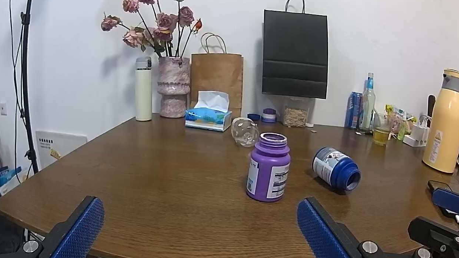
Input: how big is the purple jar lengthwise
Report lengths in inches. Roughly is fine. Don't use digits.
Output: four inches
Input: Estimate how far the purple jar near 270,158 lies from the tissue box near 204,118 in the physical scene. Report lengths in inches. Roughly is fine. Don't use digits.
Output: seventeen inches
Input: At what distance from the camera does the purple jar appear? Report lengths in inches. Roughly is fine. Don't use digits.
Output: thirteen inches
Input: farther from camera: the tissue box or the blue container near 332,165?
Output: the tissue box
